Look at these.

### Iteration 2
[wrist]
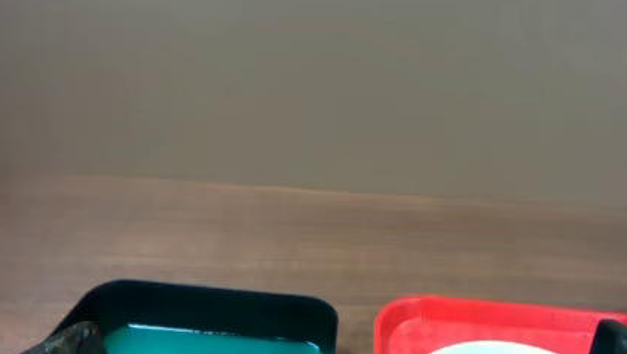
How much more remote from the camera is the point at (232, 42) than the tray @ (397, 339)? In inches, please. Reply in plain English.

Just about 7.7 inches.

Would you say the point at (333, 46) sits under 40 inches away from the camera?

yes

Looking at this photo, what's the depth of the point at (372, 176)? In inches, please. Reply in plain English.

I'd estimate 25.1 inches.

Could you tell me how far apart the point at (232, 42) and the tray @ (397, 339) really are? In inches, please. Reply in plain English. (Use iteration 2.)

~15.2 inches


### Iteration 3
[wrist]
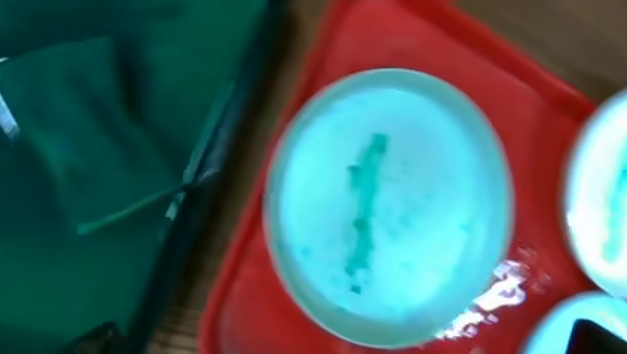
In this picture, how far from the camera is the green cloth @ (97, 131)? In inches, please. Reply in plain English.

Roughly 10.8 inches.

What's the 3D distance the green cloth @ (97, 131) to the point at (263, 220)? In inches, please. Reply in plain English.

My estimate is 4.2 inches.

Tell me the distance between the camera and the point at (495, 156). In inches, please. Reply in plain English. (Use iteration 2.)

Depth: 24.2 inches.

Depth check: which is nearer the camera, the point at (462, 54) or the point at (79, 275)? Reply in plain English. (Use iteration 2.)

The point at (79, 275), by the look of it.


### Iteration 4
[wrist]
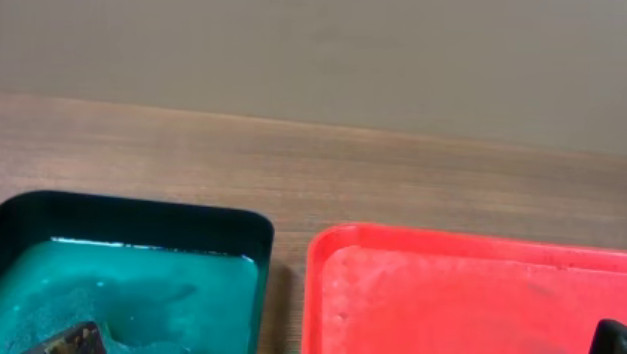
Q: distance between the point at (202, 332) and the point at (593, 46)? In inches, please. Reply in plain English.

Just about 22.4 inches.

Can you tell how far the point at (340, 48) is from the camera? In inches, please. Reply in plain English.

Its depth is about 22.8 inches.

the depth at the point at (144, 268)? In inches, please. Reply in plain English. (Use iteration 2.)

It's roughly 18.6 inches from the lens.

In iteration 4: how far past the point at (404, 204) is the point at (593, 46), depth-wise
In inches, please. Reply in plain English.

The point at (593, 46) is farther by 4.1 inches.

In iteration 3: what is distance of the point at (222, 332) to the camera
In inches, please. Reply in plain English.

I'd say 11.7 inches.

